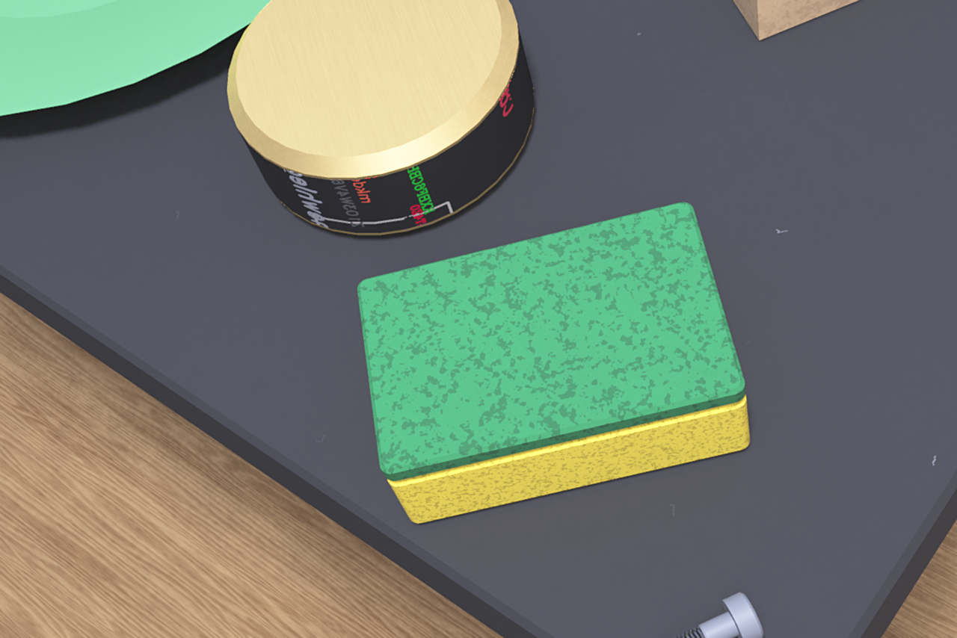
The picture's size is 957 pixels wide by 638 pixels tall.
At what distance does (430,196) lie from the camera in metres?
0.400

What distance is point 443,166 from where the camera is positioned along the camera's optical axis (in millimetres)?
392

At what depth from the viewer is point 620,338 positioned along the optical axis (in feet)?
1.131

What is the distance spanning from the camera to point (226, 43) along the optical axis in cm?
46.9

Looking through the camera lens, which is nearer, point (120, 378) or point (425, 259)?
point (425, 259)

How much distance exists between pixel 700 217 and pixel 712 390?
7.8 cm

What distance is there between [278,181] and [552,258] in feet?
0.299

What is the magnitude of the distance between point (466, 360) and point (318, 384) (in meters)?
0.059

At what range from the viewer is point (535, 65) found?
43.8 centimetres

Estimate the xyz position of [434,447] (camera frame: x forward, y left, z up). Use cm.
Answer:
(33.9, 1.0, -3.0)

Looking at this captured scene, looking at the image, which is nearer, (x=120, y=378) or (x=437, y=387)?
(x=437, y=387)

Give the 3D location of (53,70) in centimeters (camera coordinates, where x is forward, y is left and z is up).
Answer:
(45.9, 13.4, 7.9)

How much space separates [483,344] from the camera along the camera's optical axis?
0.352m

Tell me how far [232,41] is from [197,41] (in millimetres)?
22

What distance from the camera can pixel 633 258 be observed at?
0.356 meters

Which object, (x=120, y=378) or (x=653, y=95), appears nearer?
(x=653, y=95)

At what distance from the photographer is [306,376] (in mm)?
395
